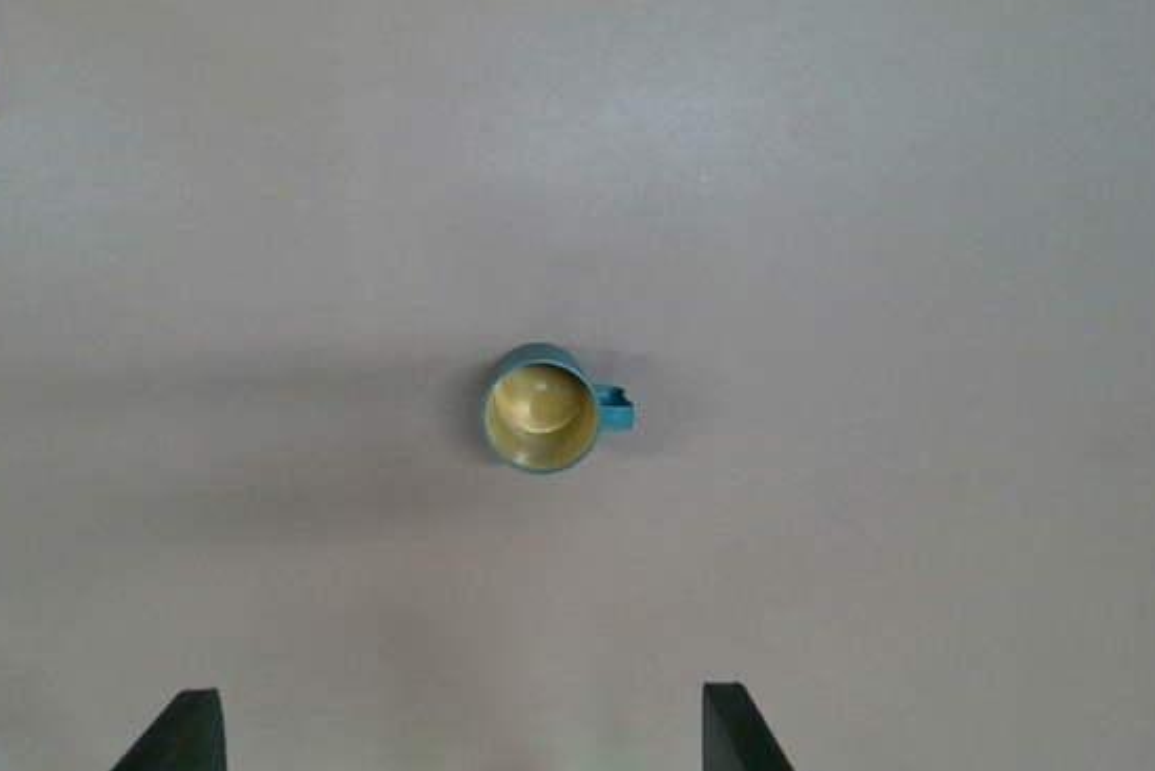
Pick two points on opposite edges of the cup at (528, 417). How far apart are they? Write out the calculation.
True span ≈ 9.2 cm
Edges: (490, 443), (586, 378)
Span in pixels = √((586 - 490)² + (443 - 378)²) = 116 px
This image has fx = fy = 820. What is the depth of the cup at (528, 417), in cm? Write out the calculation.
Depth = focal length · true span / span in pixels = 820 · 9.2 / 116 = 65.0 cm
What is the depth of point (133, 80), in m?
0.600
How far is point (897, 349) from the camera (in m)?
0.629
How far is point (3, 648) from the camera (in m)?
0.713
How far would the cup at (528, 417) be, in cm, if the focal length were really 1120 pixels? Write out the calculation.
Depth = focal length · true span / span in pixels = 1120 · 9.2 / 116 = 88.8 cm
